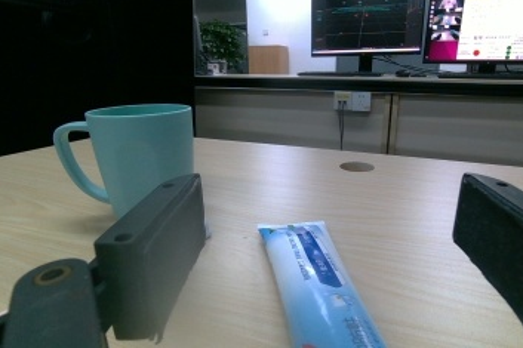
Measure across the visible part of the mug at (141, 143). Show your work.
Physical size ≈ 12.3 cm
Edge pixels: (72, 180), (192, 117)
Apparent size = sqrt((192 - 72)^2 + (180 - 117)^2) = 136 px
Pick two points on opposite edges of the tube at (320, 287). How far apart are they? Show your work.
Physical size ≈ 3.8 cm
Edge pixels: (280, 299), (348, 279)
Apparent size = sqrt((348 - 280)^2 + (299 - 279)^2) = 71 px
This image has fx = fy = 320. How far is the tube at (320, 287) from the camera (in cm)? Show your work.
Depth = focal length * physical size / apparent size = 320 * 3.8 / 71 = 17.1 cm
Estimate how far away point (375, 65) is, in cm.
183.7
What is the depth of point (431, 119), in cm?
138.3
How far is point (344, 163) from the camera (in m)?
0.477
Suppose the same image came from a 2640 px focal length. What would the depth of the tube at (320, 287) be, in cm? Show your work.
Depth = focal length * physical size / apparent size = 2640 * 3.8 / 71 = 141.3 cm
